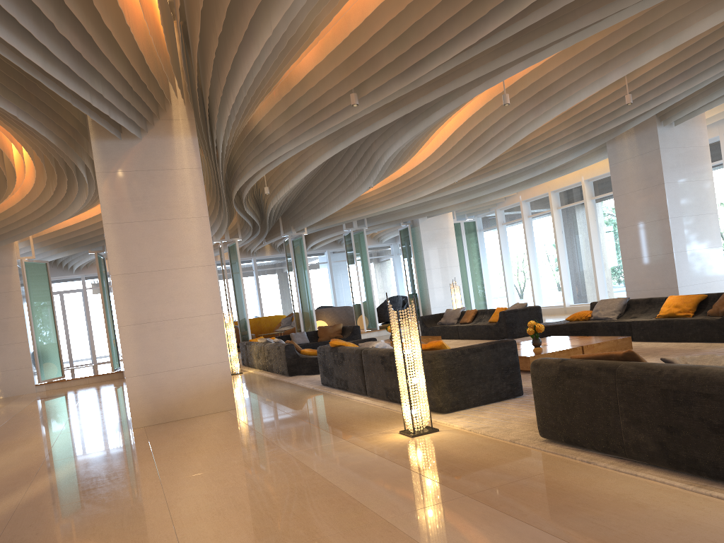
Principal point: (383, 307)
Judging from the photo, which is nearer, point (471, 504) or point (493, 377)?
point (471, 504)

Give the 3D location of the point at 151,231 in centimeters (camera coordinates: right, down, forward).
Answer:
(-287, -94, 777)

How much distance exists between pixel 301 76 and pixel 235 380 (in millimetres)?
6318

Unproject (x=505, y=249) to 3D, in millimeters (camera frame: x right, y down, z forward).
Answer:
(3933, -1871, 20304)

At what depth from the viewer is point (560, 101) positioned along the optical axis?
895 centimetres

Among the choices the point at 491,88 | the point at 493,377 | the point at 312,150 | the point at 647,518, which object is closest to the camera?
the point at 647,518

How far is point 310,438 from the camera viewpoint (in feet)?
18.5

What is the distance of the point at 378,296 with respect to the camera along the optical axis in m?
27.7

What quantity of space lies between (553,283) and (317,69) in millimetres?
12567

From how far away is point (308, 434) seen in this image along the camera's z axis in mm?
5799

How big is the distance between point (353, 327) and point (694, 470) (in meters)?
12.3

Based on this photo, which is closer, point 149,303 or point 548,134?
point 149,303

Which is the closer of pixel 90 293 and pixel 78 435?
pixel 78 435

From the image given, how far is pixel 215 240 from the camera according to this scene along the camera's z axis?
18.8 m

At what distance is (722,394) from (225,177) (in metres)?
10.1

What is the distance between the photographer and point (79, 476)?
17.6ft

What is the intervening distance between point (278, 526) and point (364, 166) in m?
9.26

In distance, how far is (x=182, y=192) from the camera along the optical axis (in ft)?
26.0

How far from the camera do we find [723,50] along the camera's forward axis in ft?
26.3

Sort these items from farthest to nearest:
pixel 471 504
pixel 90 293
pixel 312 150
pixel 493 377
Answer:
1. pixel 90 293
2. pixel 312 150
3. pixel 493 377
4. pixel 471 504

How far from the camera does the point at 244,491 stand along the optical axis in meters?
4.19

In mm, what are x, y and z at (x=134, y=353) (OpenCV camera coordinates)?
(-3030, 553, 7629)

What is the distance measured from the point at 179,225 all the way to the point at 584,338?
18.3ft
